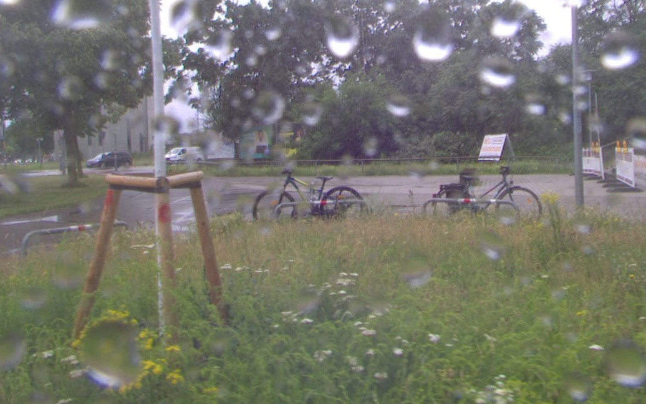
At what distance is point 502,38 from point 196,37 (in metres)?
24.1

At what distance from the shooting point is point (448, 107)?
43.6 metres

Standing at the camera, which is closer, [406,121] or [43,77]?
[43,77]

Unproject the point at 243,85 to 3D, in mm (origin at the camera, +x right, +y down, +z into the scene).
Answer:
(-6635, -9528, 52101)

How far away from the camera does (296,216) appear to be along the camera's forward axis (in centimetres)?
990

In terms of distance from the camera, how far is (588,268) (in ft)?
18.3

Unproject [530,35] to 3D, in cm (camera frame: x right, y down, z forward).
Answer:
(1493, -1147, 4241)

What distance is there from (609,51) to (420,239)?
125 feet

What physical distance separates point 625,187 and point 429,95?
29142 mm

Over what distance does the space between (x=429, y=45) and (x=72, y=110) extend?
3208 centimetres

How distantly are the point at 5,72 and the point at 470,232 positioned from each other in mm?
16904

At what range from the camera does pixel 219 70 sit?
163ft

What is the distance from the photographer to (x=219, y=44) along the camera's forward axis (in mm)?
50310

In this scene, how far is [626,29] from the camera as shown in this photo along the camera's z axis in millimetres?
40507

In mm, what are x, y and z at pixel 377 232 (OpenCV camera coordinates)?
(707, 375, 7773)

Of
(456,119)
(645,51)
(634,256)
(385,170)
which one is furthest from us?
(456,119)

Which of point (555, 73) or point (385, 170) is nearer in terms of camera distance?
point (385, 170)

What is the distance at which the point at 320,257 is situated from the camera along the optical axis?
6.52 meters

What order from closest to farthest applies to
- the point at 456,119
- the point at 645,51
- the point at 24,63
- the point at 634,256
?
1. the point at 634,256
2. the point at 24,63
3. the point at 645,51
4. the point at 456,119

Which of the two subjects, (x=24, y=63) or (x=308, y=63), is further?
(x=308, y=63)

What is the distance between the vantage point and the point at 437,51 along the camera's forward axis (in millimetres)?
51717

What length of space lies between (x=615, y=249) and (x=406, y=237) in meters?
2.32

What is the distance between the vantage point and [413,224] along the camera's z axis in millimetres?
8245
